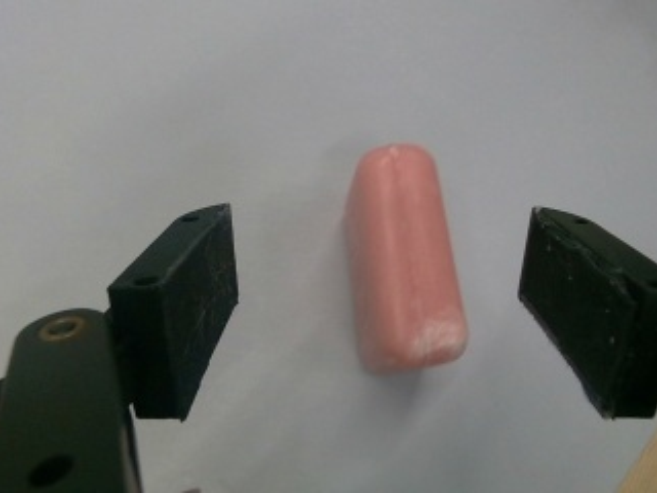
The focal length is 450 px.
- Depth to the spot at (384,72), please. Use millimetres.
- The spot at (384,72) sits about 232 millimetres away.
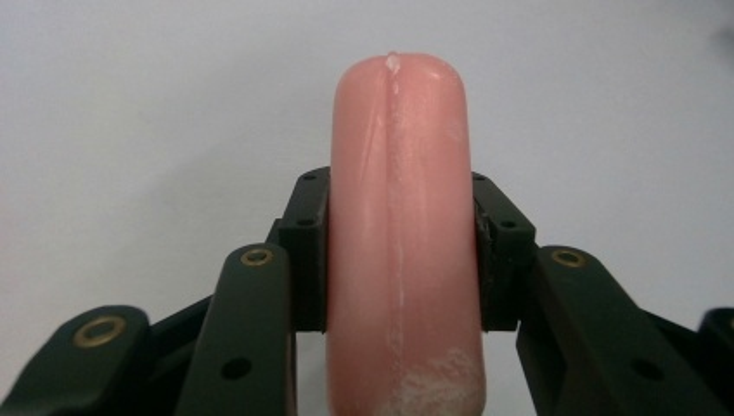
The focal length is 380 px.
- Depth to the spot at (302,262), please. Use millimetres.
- The spot at (302,262) sits about 82 millimetres away.
